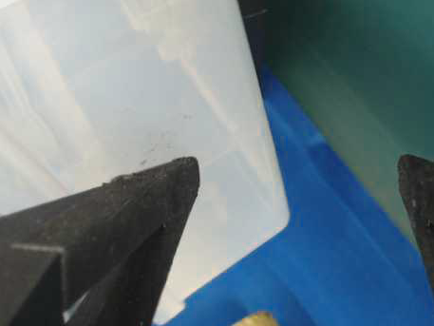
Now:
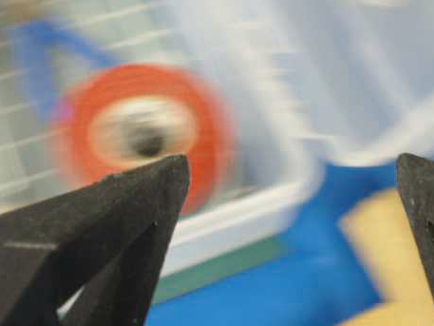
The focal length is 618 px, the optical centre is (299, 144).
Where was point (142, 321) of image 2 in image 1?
on the gripper
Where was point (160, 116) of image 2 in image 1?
hidden
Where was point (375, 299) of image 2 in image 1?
out of view
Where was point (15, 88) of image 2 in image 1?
out of view
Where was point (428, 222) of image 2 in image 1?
on the gripper
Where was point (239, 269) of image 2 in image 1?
out of view
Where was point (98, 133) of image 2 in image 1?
out of view
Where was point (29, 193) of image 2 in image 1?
out of view
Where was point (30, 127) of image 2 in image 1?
out of view
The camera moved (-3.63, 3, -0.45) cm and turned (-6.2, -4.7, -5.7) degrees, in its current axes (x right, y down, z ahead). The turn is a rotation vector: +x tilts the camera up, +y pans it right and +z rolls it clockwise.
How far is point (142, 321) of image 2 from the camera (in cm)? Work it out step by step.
Match in image 1: it moves with the camera, so can't triangulate
Depth ≈ 12.6 cm
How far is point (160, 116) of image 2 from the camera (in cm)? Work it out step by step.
Match in image 1: hidden, so can't triangulate
Depth ≈ 30.1 cm
